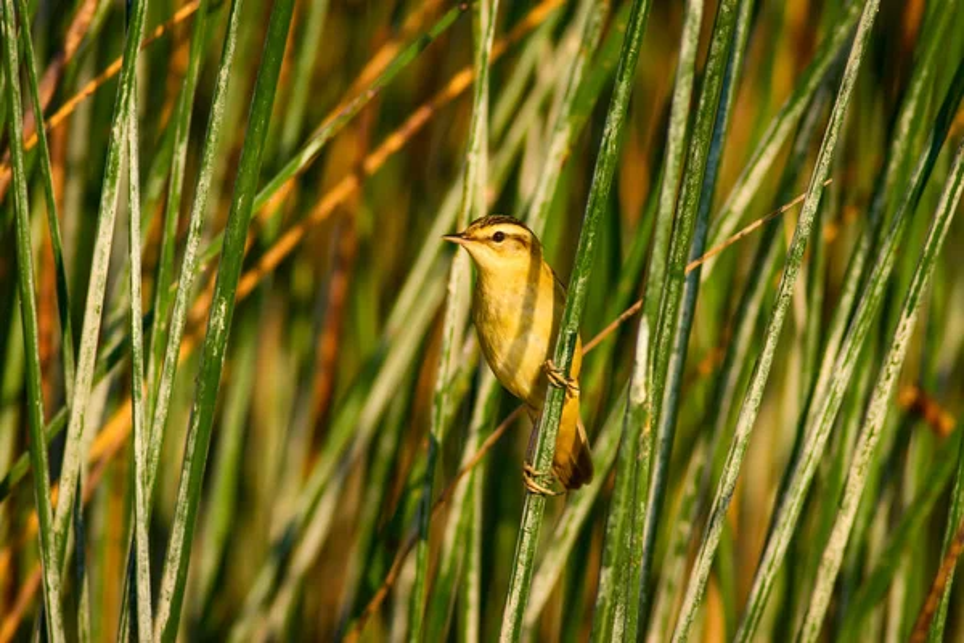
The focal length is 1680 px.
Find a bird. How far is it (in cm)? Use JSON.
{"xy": [526, 336], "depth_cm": 58.0}
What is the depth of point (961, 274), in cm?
71.4
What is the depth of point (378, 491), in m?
0.639
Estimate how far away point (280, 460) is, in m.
0.714
